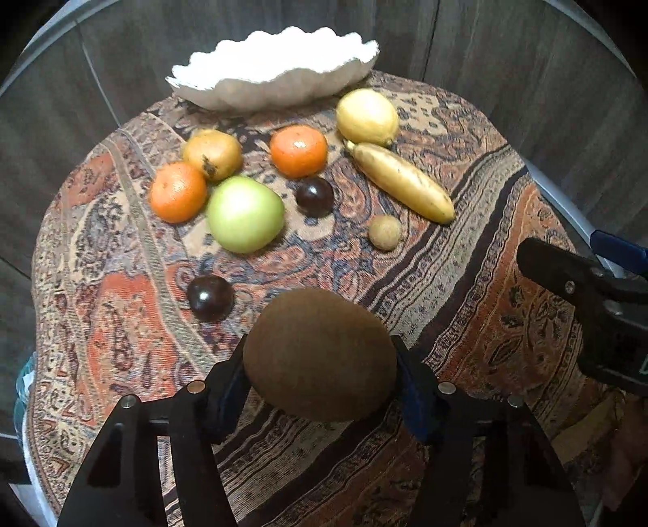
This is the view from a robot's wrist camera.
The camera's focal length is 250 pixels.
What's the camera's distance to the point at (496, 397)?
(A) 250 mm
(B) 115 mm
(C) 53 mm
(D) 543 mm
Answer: (B) 115 mm
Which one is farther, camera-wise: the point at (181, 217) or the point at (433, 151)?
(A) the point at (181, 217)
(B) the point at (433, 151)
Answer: (B) the point at (433, 151)
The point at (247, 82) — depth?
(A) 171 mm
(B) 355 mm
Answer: (A) 171 mm
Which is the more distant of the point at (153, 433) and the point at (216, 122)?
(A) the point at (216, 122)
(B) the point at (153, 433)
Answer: (A) the point at (216, 122)
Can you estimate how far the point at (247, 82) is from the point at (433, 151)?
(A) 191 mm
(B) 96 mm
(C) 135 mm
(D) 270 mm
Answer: (A) 191 mm
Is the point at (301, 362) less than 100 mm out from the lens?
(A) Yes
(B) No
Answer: (A) Yes
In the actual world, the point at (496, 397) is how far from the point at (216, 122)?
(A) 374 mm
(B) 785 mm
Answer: (A) 374 mm
